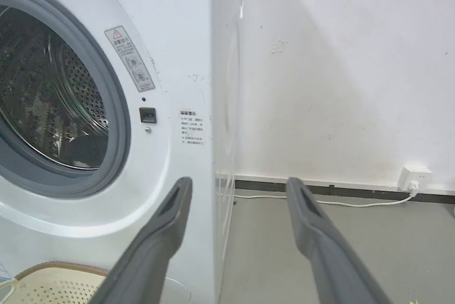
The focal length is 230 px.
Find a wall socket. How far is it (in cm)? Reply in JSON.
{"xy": [414, 176], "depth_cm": 86.3}
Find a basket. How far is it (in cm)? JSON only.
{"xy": [47, 297], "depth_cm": 50.6}
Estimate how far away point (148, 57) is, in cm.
29.4
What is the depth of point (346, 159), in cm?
88.1
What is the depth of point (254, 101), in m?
0.828
